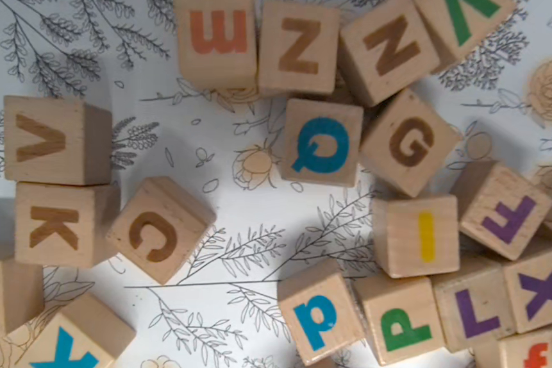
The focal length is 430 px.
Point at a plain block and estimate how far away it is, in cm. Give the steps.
Pixel: (65, 215)
Endpoints: (65, 265), (67, 185)
Size in the image = √((67 − 65)² + (265 − 185)²) = 80 px
Physical size ≈ 3.0 cm
Depth = focal length × physical size ÷ size in the image = 430 × 3.0 ÷ 80 = 16.1 cm
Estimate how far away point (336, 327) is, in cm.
18.0
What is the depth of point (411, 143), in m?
0.172
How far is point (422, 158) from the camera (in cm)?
17.3
